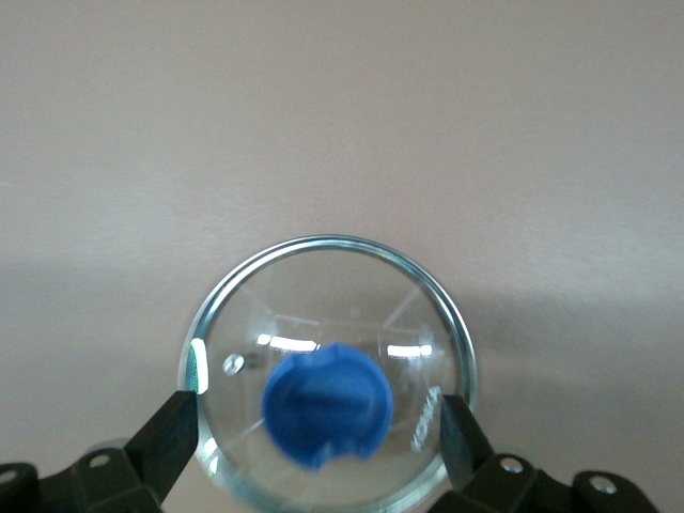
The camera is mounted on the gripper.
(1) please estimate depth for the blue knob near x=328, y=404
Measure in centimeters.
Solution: Estimated at 19.2 cm.
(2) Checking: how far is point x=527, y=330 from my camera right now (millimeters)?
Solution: Roughly 252 mm from the viewpoint.
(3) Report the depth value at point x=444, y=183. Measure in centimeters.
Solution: About 25.5 cm.
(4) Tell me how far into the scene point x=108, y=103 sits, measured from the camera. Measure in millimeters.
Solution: 255 mm from the camera.
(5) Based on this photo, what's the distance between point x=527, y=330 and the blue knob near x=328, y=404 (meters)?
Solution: They're about 0.135 m apart.
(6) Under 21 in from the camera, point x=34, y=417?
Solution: Yes.
